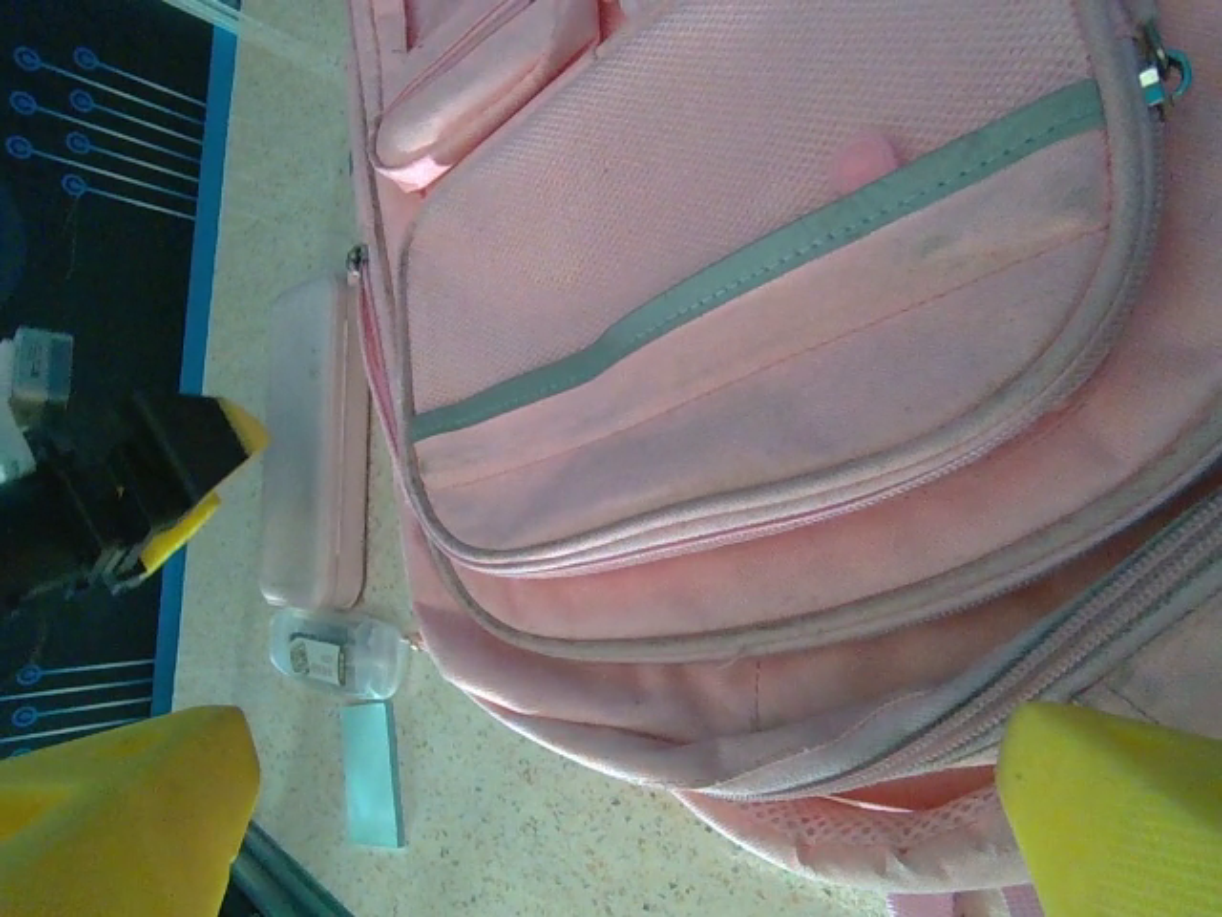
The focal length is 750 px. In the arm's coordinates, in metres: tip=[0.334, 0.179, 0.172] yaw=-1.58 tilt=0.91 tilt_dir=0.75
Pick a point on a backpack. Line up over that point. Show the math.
Backpack: at (791, 323)
Where the gripper would land: (916, 667)
Offset right in the image ~ -0.019 m
Offset up in the image ~ 0.081 m
Image right, in the arm's axes = (cos(yaw), sin(yaw)) = (cos(-1.58), sin(-1.58)) = (-0.009, -1.000)
Image up, in the arm's axes = (-sin(yaw), cos(yaw)) = (1.000, -0.009)
Move = offset right * image right + offset up * image up = -0.019 * (-0.009, -1.000) + 0.081 * (1.000, -0.009) = (0.081, 0.018) m
New position = tip + move = (0.334, 0.179) + (0.081, 0.018) = (0.415, 0.197) m
Distance to move = sqrt(0.081**2 + 0.018**2) = 0.083 m
Lined up to begin with (within 0.02 m)? 0.083 >= 0.02, so no
